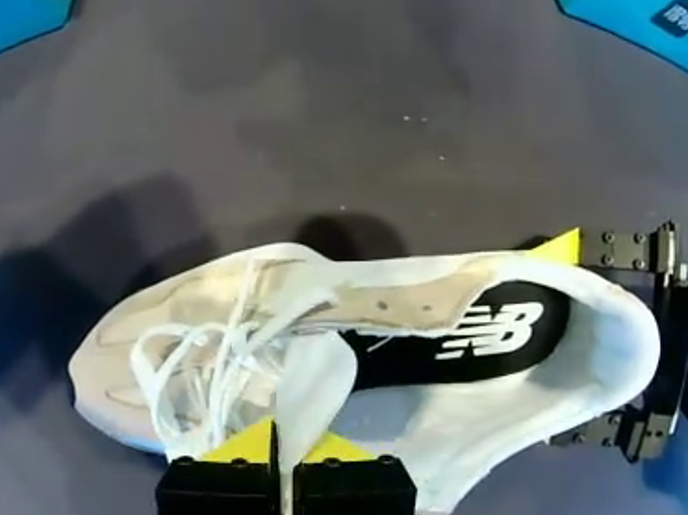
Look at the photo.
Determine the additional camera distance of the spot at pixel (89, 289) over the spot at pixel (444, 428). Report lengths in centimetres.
3.8

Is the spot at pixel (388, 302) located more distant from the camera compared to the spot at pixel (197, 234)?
No

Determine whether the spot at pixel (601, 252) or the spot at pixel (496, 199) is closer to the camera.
spot at pixel (601, 252)

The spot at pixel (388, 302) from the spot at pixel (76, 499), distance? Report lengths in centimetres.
27.5

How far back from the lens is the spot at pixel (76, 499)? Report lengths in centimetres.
20.0

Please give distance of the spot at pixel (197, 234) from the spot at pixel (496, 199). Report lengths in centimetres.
18.7

